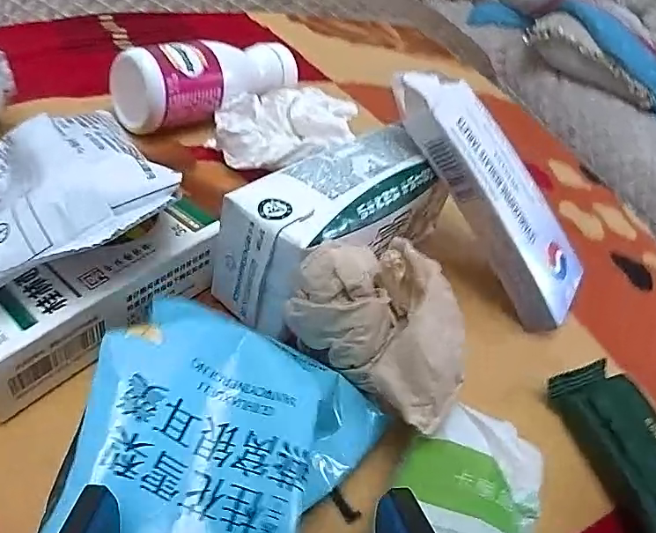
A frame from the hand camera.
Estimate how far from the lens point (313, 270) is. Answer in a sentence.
The estimated depth of point (313, 270) from the camera is 15.0 cm.
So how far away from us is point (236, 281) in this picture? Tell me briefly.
Point (236, 281) is at a depth of 18.4 cm.
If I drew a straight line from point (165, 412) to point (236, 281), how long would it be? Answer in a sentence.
Measured point to point, point (165, 412) and point (236, 281) are 6.5 cm apart.
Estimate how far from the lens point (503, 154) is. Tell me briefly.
Point (503, 154) appears at a camera distance of 22.6 cm.
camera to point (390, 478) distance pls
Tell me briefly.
The distance from the camera to point (390, 478) is 16.4 cm.
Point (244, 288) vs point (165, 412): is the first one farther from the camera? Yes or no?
yes
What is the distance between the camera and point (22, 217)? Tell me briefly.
By my estimate, point (22, 217) is 14.4 cm from the camera.
